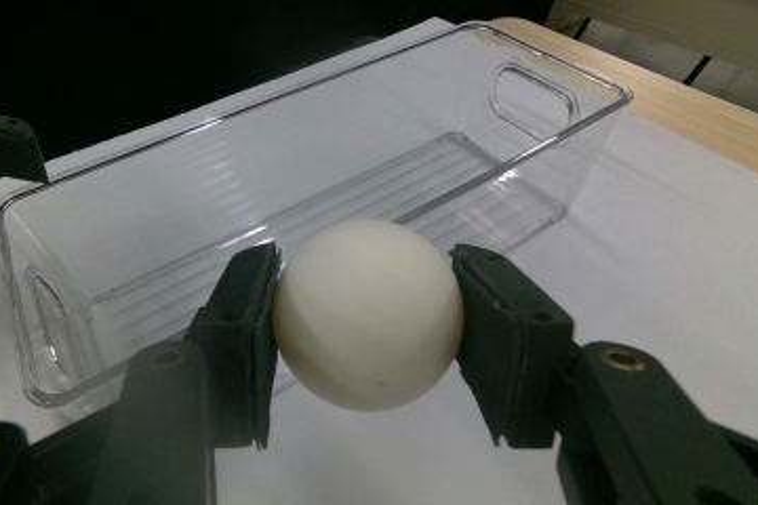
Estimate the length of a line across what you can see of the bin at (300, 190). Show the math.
True size ≈ 25.7 cm
Opposite edges: (14, 317), (615, 86)
Size in pixels = √((615 − 14)² + (317 − 86)²) = 644 px
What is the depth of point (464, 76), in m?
0.28
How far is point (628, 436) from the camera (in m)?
0.05
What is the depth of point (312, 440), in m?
0.18
